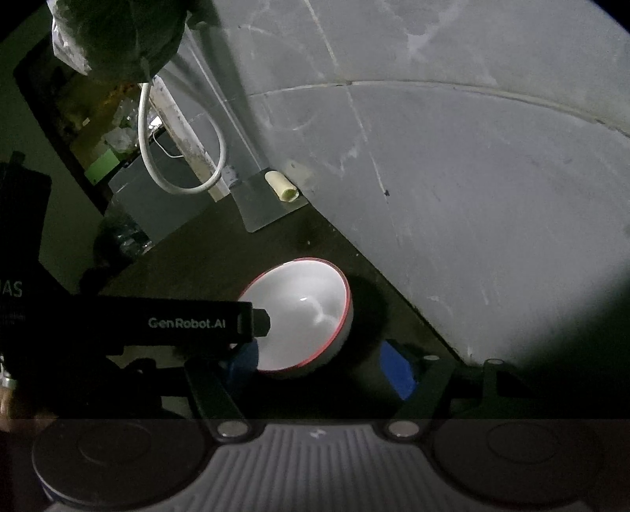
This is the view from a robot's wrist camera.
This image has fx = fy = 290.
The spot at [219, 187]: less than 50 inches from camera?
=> yes
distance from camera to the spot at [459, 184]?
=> 7.6 centimetres from the camera.
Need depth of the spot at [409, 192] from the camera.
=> Around 10.9 centimetres.
